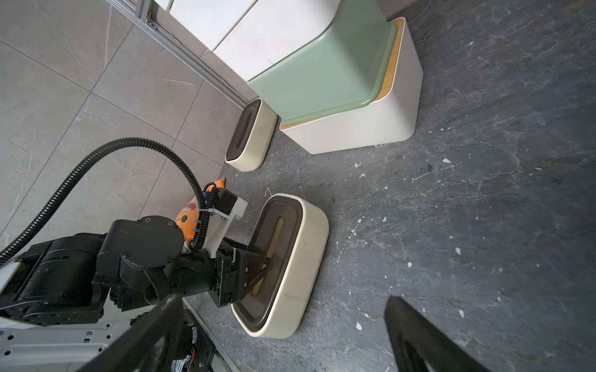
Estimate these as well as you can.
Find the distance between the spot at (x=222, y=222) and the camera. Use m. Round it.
About 0.30 meters

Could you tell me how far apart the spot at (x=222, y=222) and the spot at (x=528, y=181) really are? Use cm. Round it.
About 35 centimeters

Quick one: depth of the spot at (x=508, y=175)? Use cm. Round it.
About 22 centimeters

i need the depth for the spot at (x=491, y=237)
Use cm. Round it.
About 21 centimeters

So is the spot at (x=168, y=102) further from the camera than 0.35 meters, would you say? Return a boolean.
True

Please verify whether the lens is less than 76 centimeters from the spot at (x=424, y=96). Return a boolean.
True

